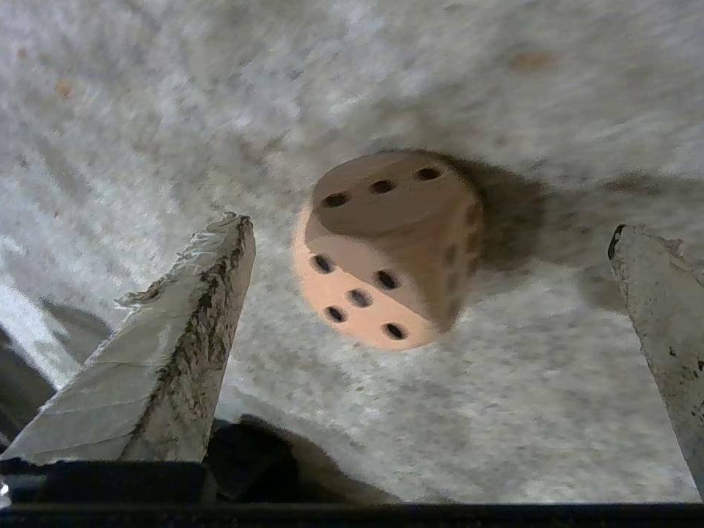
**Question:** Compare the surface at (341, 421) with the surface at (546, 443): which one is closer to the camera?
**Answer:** surface at (546, 443)

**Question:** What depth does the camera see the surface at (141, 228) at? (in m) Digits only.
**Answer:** 0.280

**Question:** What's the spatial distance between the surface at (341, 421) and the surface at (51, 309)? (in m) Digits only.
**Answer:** 0.295

